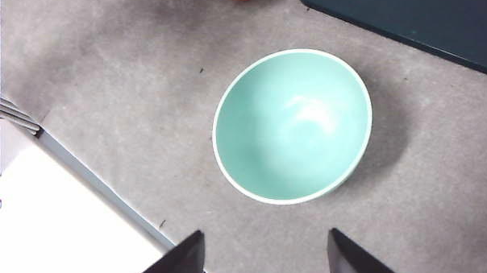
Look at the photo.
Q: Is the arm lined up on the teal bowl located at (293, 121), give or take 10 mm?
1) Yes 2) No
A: 2) No
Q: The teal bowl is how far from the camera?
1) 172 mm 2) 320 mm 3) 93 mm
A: 2) 320 mm
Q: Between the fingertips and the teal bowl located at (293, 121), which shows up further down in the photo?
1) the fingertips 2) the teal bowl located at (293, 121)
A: 1) the fingertips
